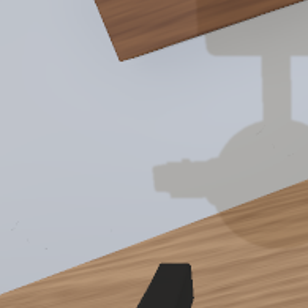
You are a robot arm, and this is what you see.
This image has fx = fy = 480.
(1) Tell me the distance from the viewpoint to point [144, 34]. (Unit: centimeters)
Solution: About 24.3 cm
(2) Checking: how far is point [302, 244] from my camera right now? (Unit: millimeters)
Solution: About 280 mm
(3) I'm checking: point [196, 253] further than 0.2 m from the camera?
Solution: Yes
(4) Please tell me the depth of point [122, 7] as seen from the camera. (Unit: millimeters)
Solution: About 243 mm
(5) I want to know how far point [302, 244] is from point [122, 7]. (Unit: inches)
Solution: About 6.5 in
